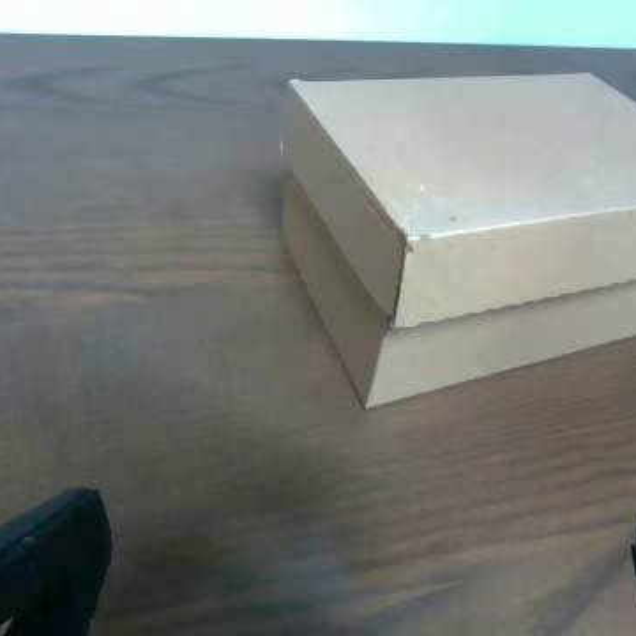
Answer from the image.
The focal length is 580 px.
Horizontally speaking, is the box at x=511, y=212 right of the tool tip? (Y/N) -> Y
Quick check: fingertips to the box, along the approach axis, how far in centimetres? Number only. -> 14.4
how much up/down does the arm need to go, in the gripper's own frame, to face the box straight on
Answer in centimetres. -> up 1.2
